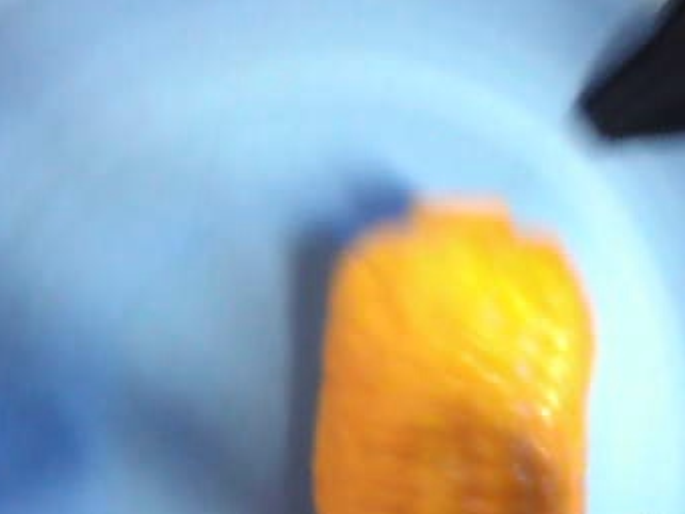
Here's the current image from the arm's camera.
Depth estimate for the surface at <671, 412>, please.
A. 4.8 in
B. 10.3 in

B

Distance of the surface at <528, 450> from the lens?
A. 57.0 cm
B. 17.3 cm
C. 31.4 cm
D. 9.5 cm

B

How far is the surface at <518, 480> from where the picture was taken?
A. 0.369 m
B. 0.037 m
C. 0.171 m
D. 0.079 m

C

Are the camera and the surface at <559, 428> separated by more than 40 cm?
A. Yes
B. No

B

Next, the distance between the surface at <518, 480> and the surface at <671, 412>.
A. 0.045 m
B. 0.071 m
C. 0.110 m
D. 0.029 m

C

